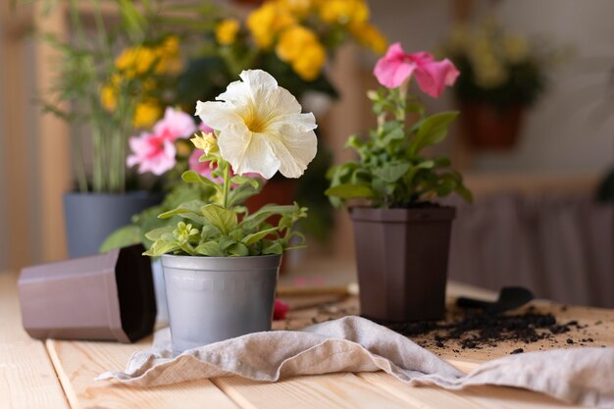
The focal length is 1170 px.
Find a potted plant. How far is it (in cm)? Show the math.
Position in the image: (220, 221)
Opposite edges: (198, 344), (271, 76)
Apparent span = √((271 − 198)² + (344 − 76)²) = 278 px
Physical span ≈ 21.0 cm
Distance = focal length × physical span / apparent span = 1170 × 21.0 / 278 = 88.4 cm
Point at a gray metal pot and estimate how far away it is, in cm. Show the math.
Position in the image: (218, 297)
Opposite edges: (169, 310), (276, 281)
Apparent span = √((276 − 169)² + (310 − 281)²) = 111 px
Physical span ≈ 8.4 cm
Distance = focal length × physical span / apparent span = 1170 × 8.4 / 111 = 88.5 cm
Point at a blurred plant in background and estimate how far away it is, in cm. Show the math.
Position in the image: (497, 79)
Opposite edges: (490, 148), (503, 27)
Apparent span = √((503 − 490)² + (148 − 27)²) = 122 px
Physical span ≈ 26.9 cm
Distance = focal length × physical span / apparent span = 1170 × 26.9 / 122 = 258.0 cm
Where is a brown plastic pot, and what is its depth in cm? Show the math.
Position in the image: (90, 297)
Opposite edges: (21, 304), (153, 291)
Apparent span = √((153 − 21)² + (304 − 291)²) = 133 px
Physical span ≈ 11.0 cm
Distance = focal length × physical span / apparent span = 1170 × 11.0 / 133 = 96.8 cm
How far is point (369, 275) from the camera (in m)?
1.030
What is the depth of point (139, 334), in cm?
98.9
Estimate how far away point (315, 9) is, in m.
1.390
